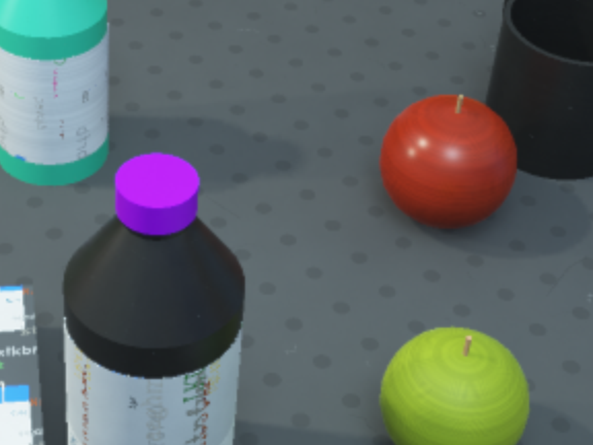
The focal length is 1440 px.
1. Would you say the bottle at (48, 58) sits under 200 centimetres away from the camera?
yes
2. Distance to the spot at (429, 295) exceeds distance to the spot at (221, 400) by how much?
15.9 centimetres
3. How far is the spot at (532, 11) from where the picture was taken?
81.4 centimetres
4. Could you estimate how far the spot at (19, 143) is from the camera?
74.8 centimetres
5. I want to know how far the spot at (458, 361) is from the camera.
61.2 centimetres
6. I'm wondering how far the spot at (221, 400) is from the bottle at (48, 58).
22.7 centimetres
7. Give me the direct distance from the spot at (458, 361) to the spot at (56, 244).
23.0 centimetres
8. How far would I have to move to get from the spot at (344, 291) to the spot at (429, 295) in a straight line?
4.3 centimetres
